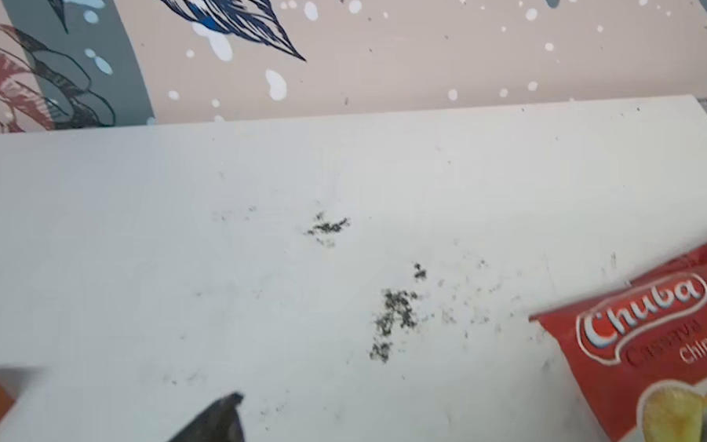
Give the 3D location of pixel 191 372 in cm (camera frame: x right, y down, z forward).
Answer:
(-8.1, 7.3, 34.4)

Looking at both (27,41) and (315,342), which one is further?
(27,41)

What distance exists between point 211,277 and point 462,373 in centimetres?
17.8

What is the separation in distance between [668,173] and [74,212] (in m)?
0.452

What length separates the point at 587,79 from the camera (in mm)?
466

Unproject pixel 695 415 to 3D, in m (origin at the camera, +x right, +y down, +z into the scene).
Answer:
(0.146, 0.080, 0.213)

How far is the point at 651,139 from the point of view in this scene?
0.409 metres

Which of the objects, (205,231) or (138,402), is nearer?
(138,402)

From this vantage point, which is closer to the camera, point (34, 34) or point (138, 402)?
point (138, 402)

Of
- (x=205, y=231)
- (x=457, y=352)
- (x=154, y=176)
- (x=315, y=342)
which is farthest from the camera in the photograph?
(x=154, y=176)

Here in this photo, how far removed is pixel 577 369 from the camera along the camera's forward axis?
254 millimetres

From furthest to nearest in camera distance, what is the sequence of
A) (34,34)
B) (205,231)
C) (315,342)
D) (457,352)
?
(34,34), (205,231), (315,342), (457,352)

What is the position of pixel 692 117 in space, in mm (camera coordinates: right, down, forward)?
(308, -84, 420)

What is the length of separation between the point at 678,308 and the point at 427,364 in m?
0.140

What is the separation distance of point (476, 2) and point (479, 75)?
6.8 centimetres

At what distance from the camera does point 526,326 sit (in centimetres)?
31.5

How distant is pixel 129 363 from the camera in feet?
1.171

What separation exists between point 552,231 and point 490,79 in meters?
0.180

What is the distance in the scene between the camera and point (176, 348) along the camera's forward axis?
35.7 centimetres

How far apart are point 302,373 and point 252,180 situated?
178 mm

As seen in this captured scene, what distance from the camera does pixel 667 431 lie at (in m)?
0.216

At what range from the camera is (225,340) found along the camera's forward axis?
1.165 feet

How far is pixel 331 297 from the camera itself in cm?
36.0
